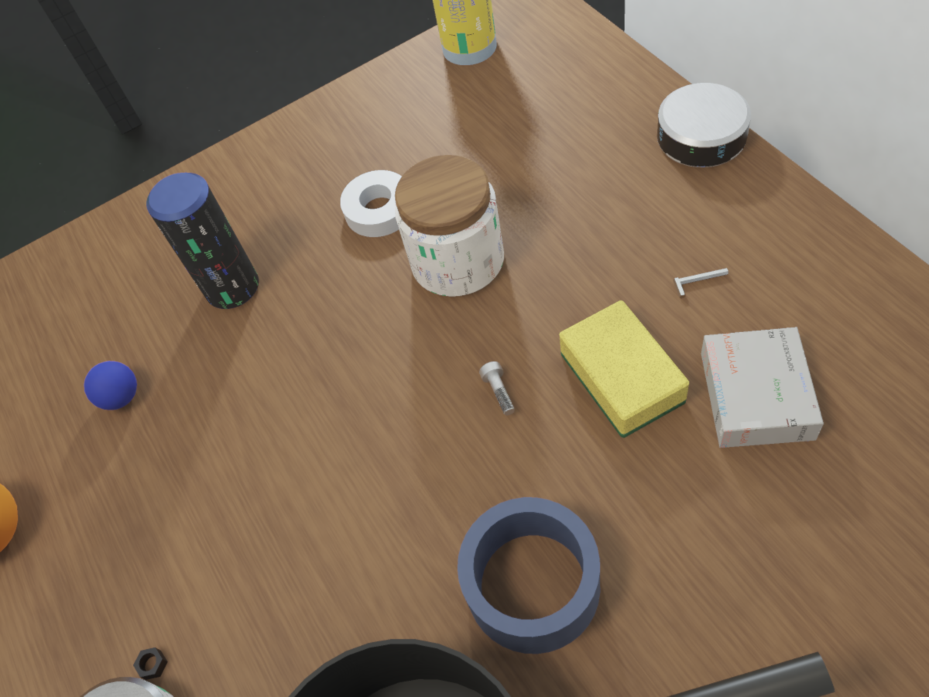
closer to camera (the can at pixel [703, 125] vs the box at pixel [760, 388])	box
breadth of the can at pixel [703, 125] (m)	0.082
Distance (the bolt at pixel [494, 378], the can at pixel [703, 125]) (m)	0.319
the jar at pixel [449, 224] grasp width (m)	0.083
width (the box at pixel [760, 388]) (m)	0.076
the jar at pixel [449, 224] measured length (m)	0.122
